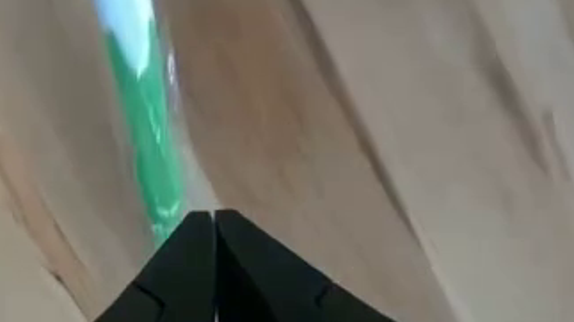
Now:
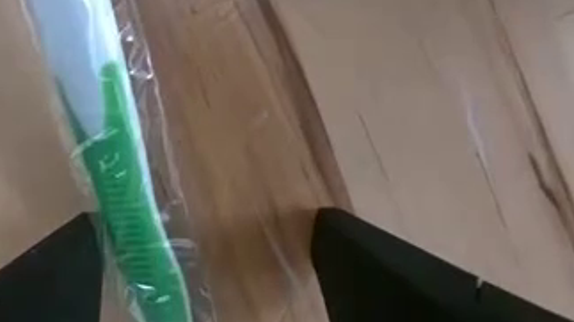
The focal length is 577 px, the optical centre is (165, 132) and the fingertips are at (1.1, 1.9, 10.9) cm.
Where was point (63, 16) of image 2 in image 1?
out of view
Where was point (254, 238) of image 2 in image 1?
[288, 142]
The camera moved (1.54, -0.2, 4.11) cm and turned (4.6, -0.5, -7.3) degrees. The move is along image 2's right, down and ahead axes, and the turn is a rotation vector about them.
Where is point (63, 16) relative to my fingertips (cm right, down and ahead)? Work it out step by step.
Same point in image 1: out of view, so can't triangulate
Estimated depth ≈ 9.6 cm
Right of the camera = (x - centre x) × depth / focal length = (63 - 165) × 9.6 / 577 = -1.7 cm
Down from the camera = (y - centre y) × depth / focal length = (16 - 132) × 9.6 / 577 = -1.9 cm
Offset = (right, down, depth) - fingertips = (-1.7, -1.9, 9.6) - (1.1, 1.9, 10.9) = (-2.8, -3.8, -1.3) cm
Would closing now pinch that exact spot? no
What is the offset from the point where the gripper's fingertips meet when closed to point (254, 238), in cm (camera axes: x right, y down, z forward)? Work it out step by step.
Same point in image 1: (288, 142)
Lens distortion: small
Corrected for the turn = (288, 142) rotated by (-4.6, 0.5, 7.3) degrees = (289, 204)
Shift in x = 289 - 254 = 35 px
Pixels from centre = 289 - 165 = 124 px
Depth = (focal length × move right - pixels from centre × move ahead) / shift = (577 × 1.54 - 124 × 4.11) / 35 = (888.58 - 509.64) / 35 = 378.94 / 35 = 10.8 cm
Right of the camera = (x - centre x) × depth / focal length = (254 - 165) × 10.8 / 577 = 1.7 cm
Down from the camera = (y - centre y) × depth / focal length = (238 - 132) × 10.8 / 577 = 2.0 cm
Offset = (right, down, depth) - fingertips = (1.7, 2.0, 10.8) - (1.1, 1.9, 10.9) = (0.6, 0.1, -0.1) cm
Would closing now pinch that exact spot? yes
